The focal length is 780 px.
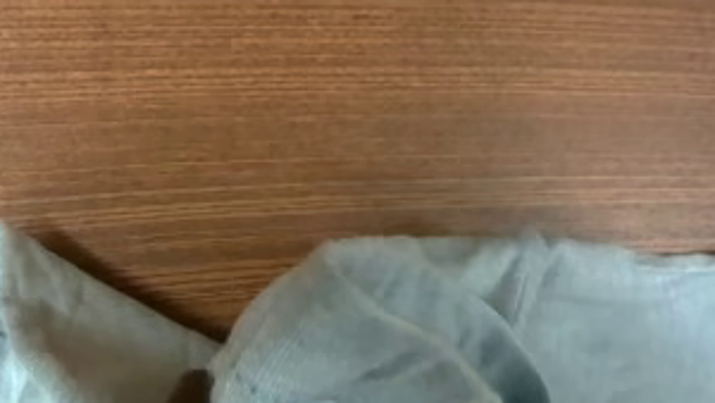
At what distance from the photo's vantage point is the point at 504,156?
0.29 m

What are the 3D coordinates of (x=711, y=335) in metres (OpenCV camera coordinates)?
(0.128, 0.048, 0.314)

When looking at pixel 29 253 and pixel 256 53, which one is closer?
pixel 29 253

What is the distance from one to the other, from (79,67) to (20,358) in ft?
0.31

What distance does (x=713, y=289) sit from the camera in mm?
315

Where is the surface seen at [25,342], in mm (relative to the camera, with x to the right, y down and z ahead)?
(-96, 41, 216)

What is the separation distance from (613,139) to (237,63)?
0.481 ft

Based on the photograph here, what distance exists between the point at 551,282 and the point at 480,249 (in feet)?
0.10

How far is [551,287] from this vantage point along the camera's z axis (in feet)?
0.95

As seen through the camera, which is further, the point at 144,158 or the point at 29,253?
the point at 144,158

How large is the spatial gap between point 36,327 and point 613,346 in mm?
201

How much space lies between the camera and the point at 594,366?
0.30 meters

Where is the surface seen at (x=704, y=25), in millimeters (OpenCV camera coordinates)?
(137, -71, 328)

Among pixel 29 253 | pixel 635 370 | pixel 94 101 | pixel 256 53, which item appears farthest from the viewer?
pixel 635 370

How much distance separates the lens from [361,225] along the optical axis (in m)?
0.27

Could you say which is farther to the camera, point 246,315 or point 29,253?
point 246,315

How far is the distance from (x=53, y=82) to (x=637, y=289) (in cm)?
22.0

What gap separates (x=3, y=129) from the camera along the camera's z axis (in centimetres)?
23.2

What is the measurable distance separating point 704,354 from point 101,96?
0.780ft

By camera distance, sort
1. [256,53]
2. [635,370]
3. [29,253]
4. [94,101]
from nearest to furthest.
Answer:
1. [29,253]
2. [94,101]
3. [256,53]
4. [635,370]

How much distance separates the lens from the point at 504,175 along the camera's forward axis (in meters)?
0.29

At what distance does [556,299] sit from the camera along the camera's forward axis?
292 millimetres

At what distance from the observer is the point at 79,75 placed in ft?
0.79
